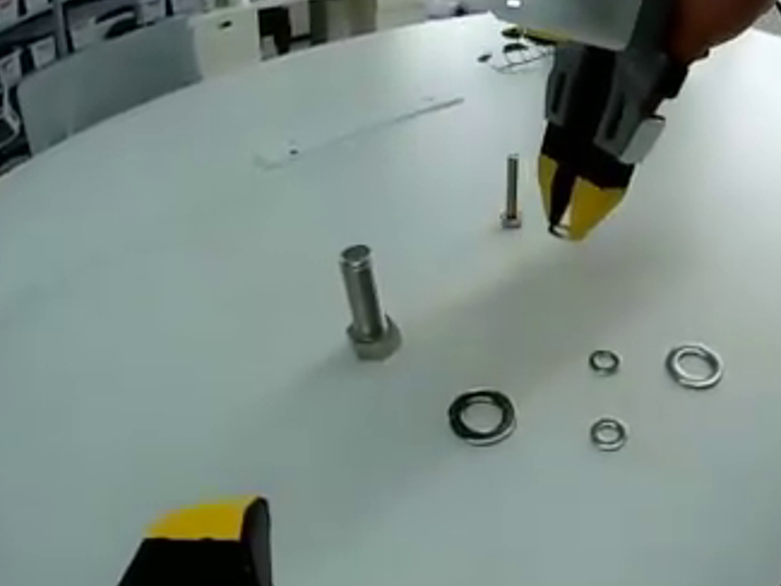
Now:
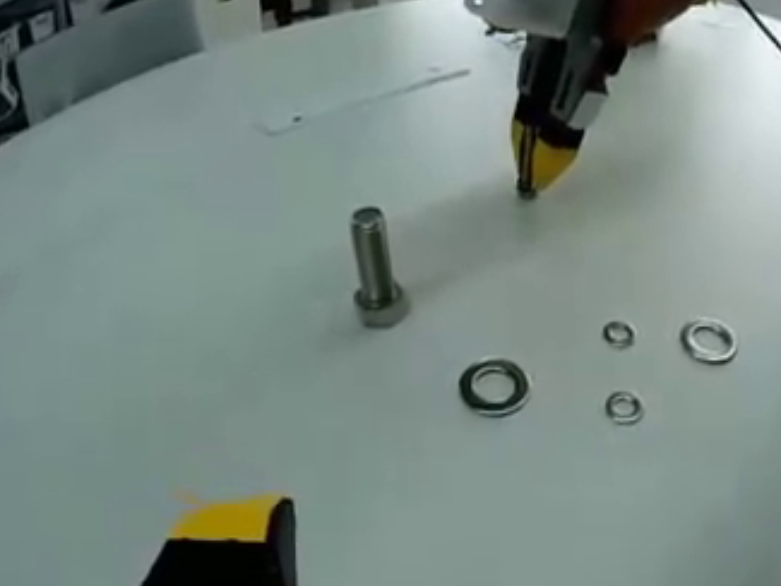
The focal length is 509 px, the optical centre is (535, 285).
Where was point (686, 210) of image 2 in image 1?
[674, 233]
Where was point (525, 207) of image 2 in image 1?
[510, 240]
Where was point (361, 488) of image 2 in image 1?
[353, 516]
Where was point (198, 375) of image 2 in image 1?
[198, 408]
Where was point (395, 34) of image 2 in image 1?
[391, 62]
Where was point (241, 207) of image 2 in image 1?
[239, 242]
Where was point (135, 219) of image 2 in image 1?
[137, 254]
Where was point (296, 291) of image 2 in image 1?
[292, 325]
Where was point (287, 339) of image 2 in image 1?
[283, 373]
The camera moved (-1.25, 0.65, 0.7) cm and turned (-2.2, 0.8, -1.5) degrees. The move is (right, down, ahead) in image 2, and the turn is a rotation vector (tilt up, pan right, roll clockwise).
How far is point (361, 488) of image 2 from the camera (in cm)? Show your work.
Same point in image 1: (353, 516)
Lens distortion: too large to triangulate
Depth ≈ 19.9 cm
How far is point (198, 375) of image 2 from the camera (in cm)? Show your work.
Same point in image 1: (198, 408)
Lens distortion: too large to triangulate
Depth ≈ 23.1 cm
